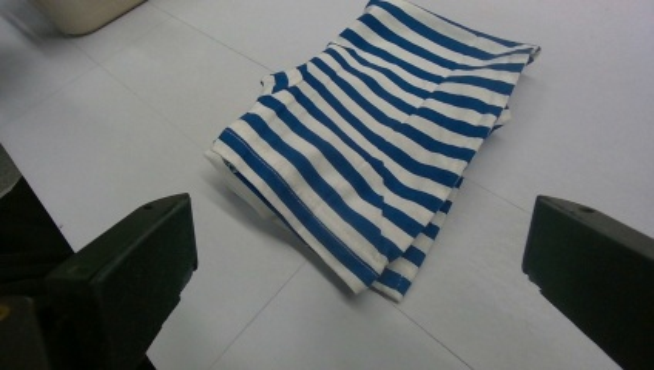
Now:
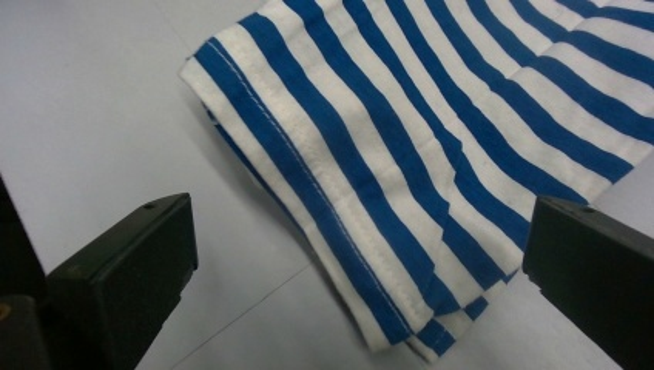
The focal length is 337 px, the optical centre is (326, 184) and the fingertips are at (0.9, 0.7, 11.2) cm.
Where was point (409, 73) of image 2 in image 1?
[343, 129]
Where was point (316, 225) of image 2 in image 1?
[305, 227]
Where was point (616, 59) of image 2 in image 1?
[456, 100]
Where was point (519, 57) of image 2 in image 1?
[406, 111]
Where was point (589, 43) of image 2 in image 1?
[442, 96]
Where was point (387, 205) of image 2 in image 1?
[346, 205]
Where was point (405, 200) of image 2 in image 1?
[356, 199]
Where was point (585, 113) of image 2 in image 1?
[447, 131]
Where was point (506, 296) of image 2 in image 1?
[437, 249]
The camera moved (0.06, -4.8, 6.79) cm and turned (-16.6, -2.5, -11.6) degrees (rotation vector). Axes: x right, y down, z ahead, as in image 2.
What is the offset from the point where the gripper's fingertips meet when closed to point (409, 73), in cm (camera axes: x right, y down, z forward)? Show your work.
Match in image 1: (343, 129)
Lens distortion: small
Without the rotation = (343, 129) rotated by (16.6, 2.5, 11.6) degrees = (382, 28)
Shift in y = 28 - 73 = -45 px
Pixels from centre = 28 - 184 = -156 px
Depth = (focal length * move down - pixels from centre * move ahead) / shift = (337 * (-4.8) - (-156) * 6.79) / (-45) = (-1617.6 - (-1059.24)) / (-45) = -558.36 / (-45) = 12.4 cm
Right of the camera = (x - centre x) * depth / focal length = (409 - 326) * 12.4 / 337 = 3.1 cm
Down from the camera = (y - centre y) * depth / focal length = (73 - 184) * 12.4 / 337 = -4.1 cm
From the fingertips = (right, down, depth) - fingertips = (3.1, -4.1, 12.4) - (0.9, 0.7, 11.2) = (2.2, -4.8, 1.2) cm
Between the fingers? no
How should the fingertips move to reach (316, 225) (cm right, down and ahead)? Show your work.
Match in image 1: (305, 227)
Lens distortion: small
Without the rotation = (305, 227) rotated by (16.6, 2.5, 11.6) degrees = (321, 126)
Shift in y = 126 - 225 = -99 px
Pixels from centre = 126 - 184 = -58 px
Depth = (focal length * move down - pixels from centre * move ahead) / shift = (337 * (-4.8) - (-58) * 6.79) / (-99) = (-1617.6 - (-393.82)) / (-99) = -1223.78 / (-99) = 12.4 cm
Right of the camera = (x - centre x) * depth / focal length = (316 - 326) * 12.4 / 337 = -0.4 cm
Down from the camera = (y - centre y) * depth / focal length = (225 - 184) * 12.4 / 337 = 1.5 cm
From the fingertips = (right, down, depth) - fingertips = (-0.4, 1.5, 12.4) - (0.9, 0.7, 11.2) = (-1.3, 0.8, 1.2) cm
Between the fingers? maybe
